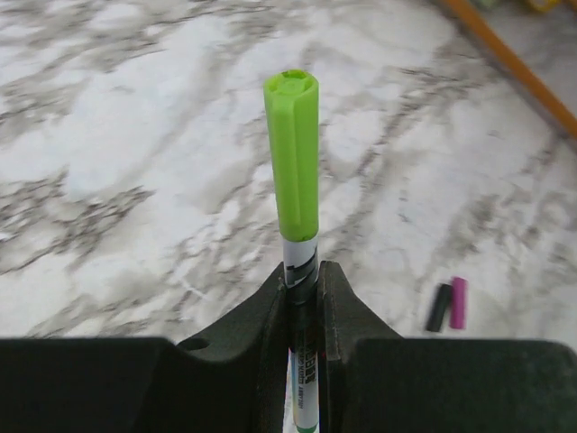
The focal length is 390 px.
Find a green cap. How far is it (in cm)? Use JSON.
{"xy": [292, 86], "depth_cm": 8.5}
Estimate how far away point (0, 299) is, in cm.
23.1
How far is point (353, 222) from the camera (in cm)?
31.9
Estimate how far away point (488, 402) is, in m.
0.03
